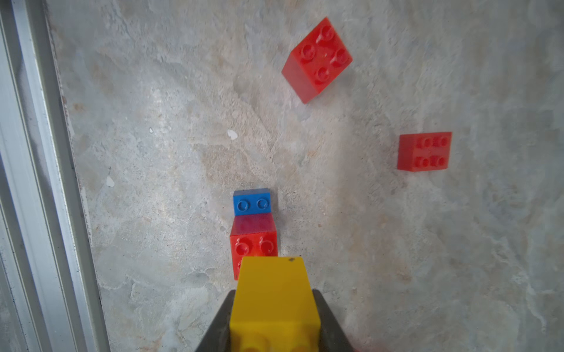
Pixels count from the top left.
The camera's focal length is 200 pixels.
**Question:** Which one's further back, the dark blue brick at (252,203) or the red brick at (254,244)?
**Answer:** The dark blue brick.

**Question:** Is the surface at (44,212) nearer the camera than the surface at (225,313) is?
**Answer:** No.

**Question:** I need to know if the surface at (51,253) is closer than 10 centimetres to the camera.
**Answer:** No.

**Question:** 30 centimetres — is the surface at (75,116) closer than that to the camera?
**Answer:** Yes.

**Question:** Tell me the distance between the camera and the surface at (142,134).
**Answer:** 16.7 centimetres.

